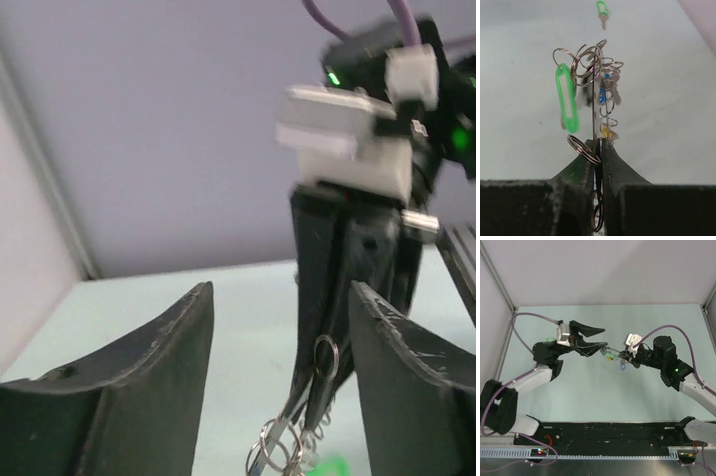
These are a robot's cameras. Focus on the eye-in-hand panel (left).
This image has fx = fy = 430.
### For this image, determine the depth of the surface at (x=303, y=229). Use inches. Format: JSON
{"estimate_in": 8.8}

### For this image, determine the depth of the surface at (x=133, y=384). Use inches. Format: JSON
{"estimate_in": 2.8}

### For this image, determine the depth of the surface at (x=371, y=269). Use inches. Format: JSON
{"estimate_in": 8.3}

### For this image, determine the depth of the surface at (x=97, y=138). Use inches. Format: JSON
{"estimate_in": 31.8}

### For this image, determine the depth of the surface at (x=390, y=120). Use inches. Format: JSON
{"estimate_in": 6.7}

### For this image, determine the depth of the surface at (x=247, y=65). Use inches. Format: JSON
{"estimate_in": 27.5}

### What distance is the surface at (x=33, y=140) from the camera at in inches? Format: JSON
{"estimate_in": 31.8}

